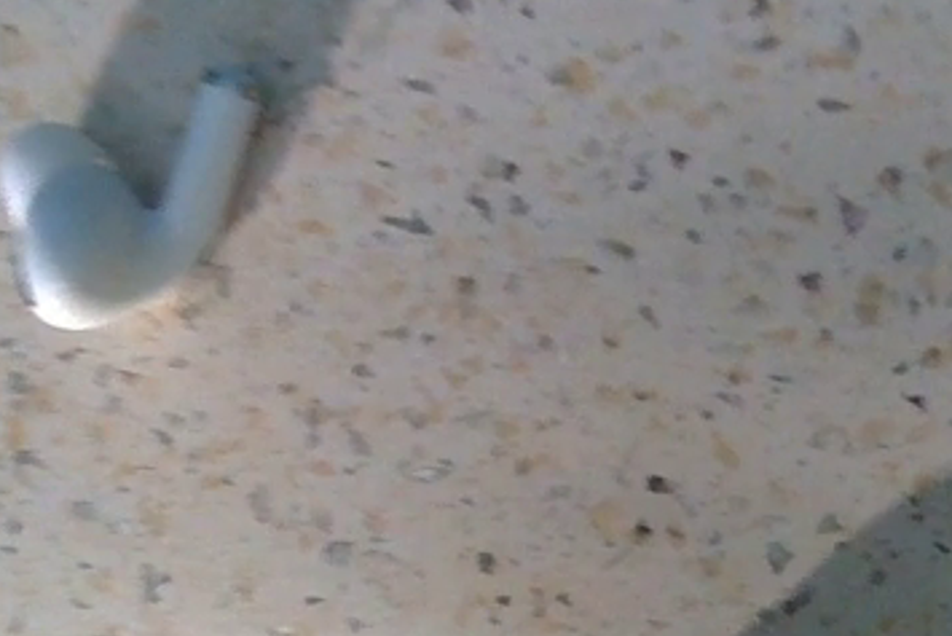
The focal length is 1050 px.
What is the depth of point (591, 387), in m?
0.11
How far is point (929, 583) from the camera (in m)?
0.10
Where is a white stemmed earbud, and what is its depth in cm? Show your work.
Position in the image: (116, 213)
Endpoints: (15, 239), (239, 174)
Size in the image = sqrt((239 - 15)**2 + (239 - 174)**2) = 233 px
True size ~ 2.4 cm
Depth = focal length * true size / size in the image = 1050 * 2.4 / 233 = 10.8 cm
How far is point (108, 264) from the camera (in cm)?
10.9
